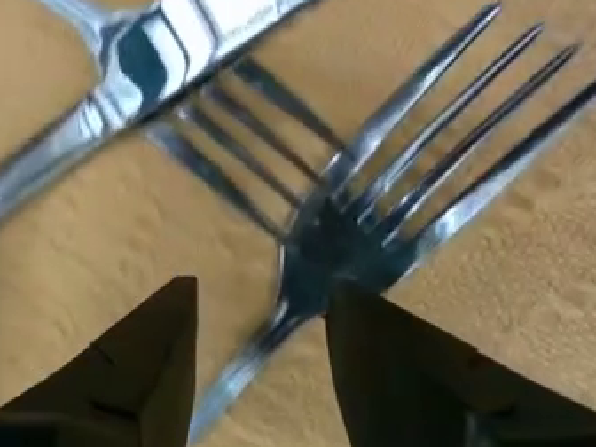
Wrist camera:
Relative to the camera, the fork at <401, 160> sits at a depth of 5.0 inches.
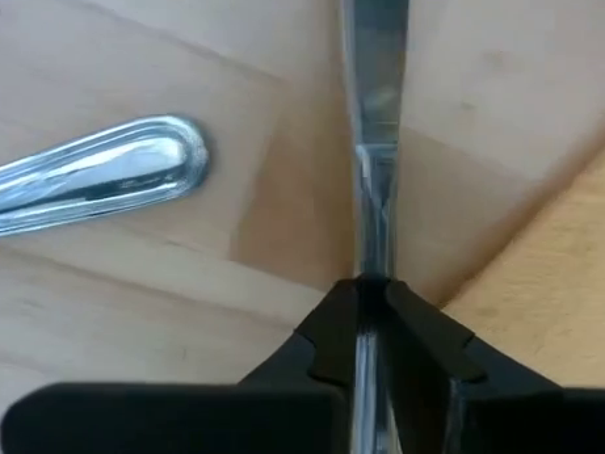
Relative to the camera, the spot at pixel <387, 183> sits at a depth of 4.1 inches.
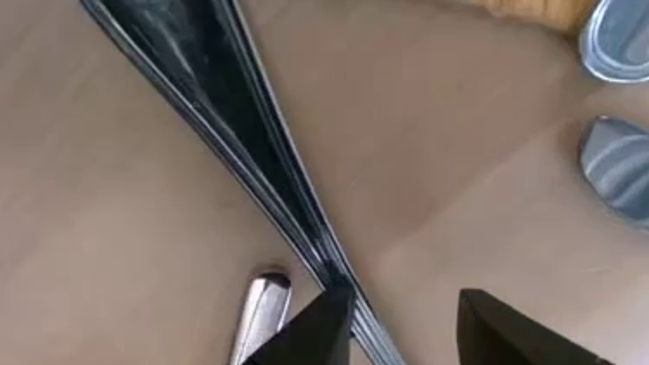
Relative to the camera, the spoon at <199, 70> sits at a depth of 3.6 inches.
